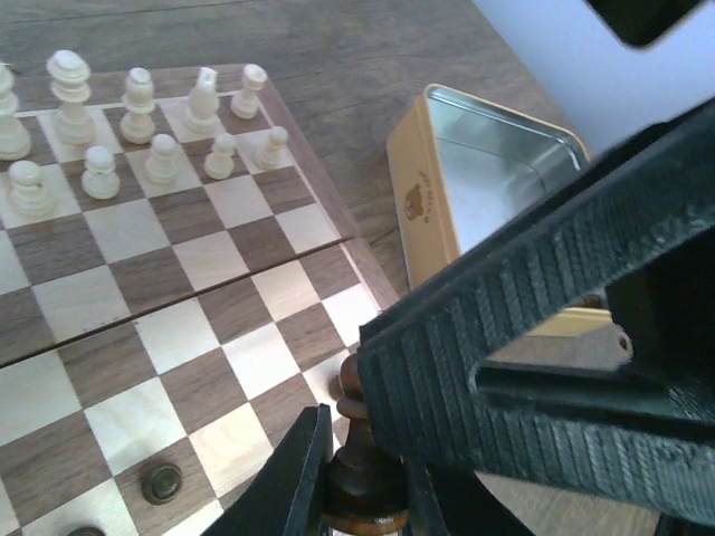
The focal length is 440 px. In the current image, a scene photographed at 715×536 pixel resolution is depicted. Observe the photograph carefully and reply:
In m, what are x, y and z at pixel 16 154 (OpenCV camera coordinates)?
(-0.164, -0.055, 0.205)

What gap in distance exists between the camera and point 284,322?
234 millimetres

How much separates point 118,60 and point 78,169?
0.363ft

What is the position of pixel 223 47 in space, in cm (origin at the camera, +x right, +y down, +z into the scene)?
(-10.5, -17.1, 33.2)

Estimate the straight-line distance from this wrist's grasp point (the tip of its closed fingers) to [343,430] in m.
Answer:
0.137

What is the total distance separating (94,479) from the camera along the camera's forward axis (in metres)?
0.170

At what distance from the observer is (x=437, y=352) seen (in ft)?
0.190

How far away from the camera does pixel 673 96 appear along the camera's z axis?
507 mm

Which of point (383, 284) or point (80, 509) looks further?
point (383, 284)

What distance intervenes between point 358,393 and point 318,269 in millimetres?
186

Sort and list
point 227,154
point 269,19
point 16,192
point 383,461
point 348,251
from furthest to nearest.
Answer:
1. point 269,19
2. point 348,251
3. point 227,154
4. point 16,192
5. point 383,461

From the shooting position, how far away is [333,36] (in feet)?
1.309

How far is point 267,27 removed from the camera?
0.363 meters

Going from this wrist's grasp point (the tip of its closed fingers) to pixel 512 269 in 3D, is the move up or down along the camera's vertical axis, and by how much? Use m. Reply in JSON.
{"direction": "up", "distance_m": 0.035}

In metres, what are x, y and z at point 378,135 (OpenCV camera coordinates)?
(0.014, -0.115, 0.370)

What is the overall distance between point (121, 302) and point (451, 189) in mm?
276

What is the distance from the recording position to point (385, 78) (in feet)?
1.338

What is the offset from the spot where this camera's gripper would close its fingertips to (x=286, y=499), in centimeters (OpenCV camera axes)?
(-1.0, -0.6, -4.0)

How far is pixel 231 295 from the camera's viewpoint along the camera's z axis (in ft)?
0.743

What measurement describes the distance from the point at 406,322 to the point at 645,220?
0.032 metres

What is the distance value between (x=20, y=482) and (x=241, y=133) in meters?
0.206

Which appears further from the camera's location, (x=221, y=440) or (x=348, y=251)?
(x=348, y=251)

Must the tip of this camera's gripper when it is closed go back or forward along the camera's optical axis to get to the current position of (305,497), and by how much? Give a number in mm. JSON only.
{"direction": "back", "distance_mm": 39}

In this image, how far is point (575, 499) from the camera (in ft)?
1.003

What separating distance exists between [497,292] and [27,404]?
0.194m

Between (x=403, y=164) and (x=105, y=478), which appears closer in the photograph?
(x=105, y=478)

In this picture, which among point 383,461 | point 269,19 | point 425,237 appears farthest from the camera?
point 269,19
